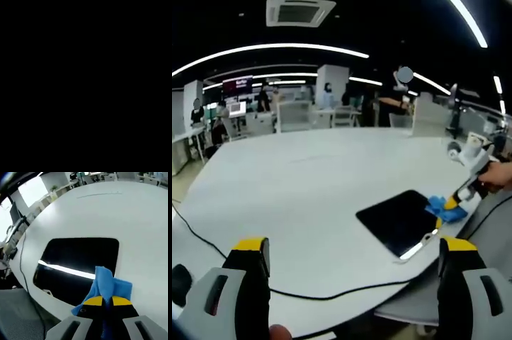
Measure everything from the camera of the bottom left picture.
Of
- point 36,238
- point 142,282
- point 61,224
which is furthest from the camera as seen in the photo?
point 36,238

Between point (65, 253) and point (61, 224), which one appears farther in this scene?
point (61, 224)

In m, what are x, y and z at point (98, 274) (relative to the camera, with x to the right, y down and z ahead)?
(0.021, 0.028, 0.119)

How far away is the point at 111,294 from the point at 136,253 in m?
0.100

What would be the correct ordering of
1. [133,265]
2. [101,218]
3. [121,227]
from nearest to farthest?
[133,265]
[121,227]
[101,218]

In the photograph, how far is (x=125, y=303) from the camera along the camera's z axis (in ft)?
0.237

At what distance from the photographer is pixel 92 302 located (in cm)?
8.4

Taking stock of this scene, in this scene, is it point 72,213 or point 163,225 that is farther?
point 72,213

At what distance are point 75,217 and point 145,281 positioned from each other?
30.3 cm

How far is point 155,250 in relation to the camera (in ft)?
0.403

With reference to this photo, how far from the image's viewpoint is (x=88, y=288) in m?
0.139

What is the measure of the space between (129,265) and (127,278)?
0.025 m

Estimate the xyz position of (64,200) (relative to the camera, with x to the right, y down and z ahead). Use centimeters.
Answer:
(-19.7, -46.0, 56.1)

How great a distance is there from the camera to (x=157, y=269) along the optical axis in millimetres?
106

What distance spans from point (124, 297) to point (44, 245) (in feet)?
0.950

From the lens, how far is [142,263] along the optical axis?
0.407 feet

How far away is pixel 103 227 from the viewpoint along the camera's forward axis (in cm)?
20.9

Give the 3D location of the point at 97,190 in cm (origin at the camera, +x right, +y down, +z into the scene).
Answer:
(6.3, -46.9, 44.4)

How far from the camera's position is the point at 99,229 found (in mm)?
209

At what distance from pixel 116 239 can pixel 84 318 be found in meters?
0.160

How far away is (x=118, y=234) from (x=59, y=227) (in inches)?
9.06

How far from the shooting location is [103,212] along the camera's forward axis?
0.251 metres
